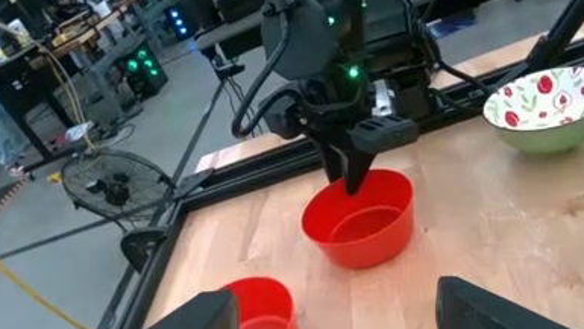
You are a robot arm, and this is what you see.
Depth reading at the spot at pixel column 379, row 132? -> 44.6cm
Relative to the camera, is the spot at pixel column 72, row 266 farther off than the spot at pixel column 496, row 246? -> Yes
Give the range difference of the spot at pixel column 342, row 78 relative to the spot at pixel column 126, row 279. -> -192.2cm
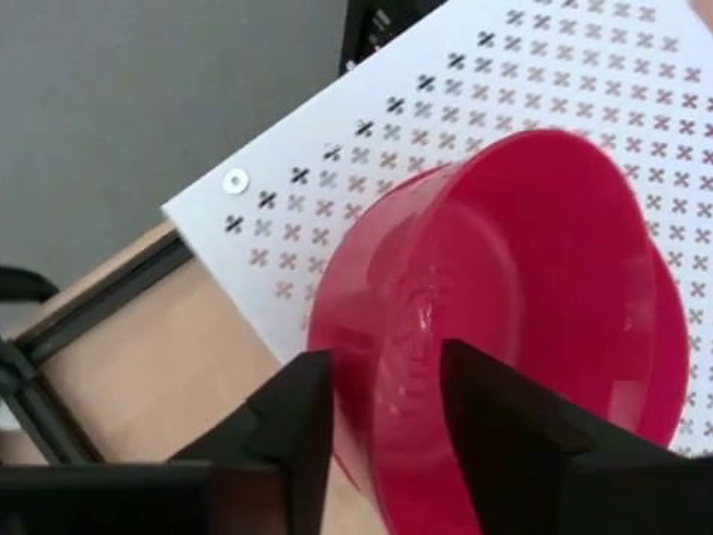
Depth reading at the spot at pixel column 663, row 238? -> 20.0cm
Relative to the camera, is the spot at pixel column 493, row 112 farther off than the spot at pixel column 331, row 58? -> No
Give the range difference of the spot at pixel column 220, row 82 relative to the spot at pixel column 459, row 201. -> 104.5cm
